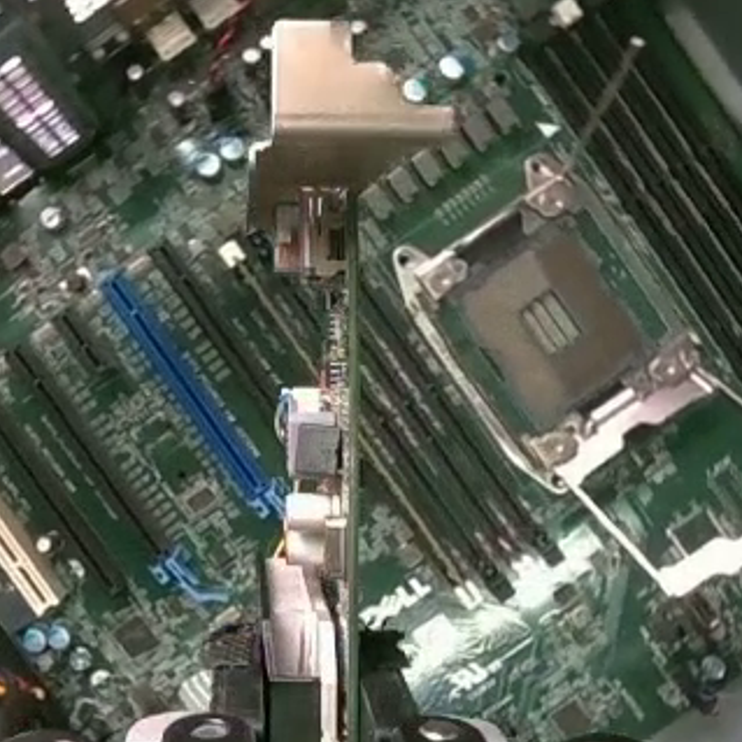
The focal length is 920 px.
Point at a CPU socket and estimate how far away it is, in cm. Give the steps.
Pixel: (564, 317)
Edge pixels: (479, 230), (622, 439)
Apparent size = √((622 - 479)² + (439 - 230)²) = 253 px
Physical size ≈ 8.6 cm
Distance from the camera = focal length · physical size / apparent size = 920 · 8.6 / 253 = 31.3 cm
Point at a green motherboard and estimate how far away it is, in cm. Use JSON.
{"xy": [94, 291], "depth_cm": 32.0}
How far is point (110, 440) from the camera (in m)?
0.322
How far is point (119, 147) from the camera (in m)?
0.319
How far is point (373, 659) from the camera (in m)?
0.140
